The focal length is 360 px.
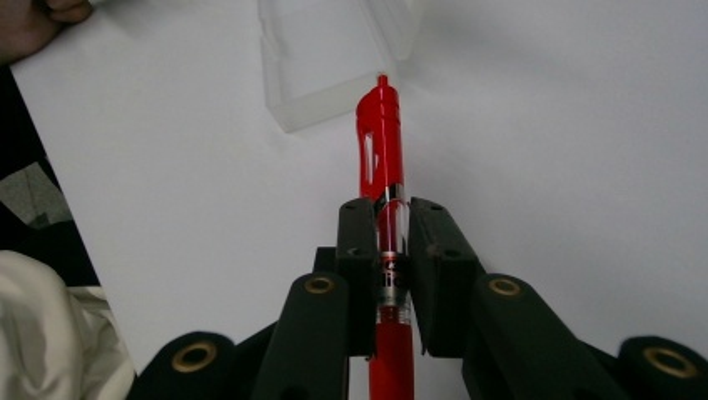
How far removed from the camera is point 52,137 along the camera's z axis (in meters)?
0.27

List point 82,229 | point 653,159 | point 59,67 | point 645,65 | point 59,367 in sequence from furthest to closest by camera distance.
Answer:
point 59,67, point 59,367, point 82,229, point 645,65, point 653,159

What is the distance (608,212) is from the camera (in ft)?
0.45

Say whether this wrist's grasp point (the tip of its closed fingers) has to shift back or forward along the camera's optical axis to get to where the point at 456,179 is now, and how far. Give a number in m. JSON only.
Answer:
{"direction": "forward", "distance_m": 0.049}

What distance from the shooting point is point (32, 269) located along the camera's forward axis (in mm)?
295

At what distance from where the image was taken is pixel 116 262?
18.8 cm

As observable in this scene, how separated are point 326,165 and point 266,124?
0.06 meters

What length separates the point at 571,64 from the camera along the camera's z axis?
17.9cm

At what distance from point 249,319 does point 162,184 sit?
0.355 ft

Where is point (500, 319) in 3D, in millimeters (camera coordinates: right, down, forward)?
(23, 19, 56)

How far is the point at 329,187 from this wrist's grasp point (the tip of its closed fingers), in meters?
0.07

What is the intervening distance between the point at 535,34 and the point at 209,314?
21.8 centimetres

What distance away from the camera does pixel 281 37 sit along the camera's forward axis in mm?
262

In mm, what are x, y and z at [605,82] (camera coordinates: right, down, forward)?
(118, -55, 168)

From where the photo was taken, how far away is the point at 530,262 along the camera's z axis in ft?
0.44

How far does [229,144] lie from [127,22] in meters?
0.25

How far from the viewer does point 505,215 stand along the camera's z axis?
0.479ft

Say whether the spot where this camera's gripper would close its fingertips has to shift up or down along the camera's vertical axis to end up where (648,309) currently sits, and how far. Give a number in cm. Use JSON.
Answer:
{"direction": "down", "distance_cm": 2.9}

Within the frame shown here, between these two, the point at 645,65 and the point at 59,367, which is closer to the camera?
the point at 645,65

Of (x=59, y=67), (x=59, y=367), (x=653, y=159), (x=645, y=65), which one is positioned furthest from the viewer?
(x=59, y=67)

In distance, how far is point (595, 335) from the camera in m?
0.12

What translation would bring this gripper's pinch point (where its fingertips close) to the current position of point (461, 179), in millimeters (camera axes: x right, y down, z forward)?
(39, -16, 48)

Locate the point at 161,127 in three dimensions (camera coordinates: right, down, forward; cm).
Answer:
(-12.9, -4.9, 24.2)

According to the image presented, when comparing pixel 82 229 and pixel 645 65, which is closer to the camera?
pixel 645 65

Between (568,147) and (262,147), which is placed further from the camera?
(262,147)

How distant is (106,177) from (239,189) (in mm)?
103

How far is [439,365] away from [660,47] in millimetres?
180
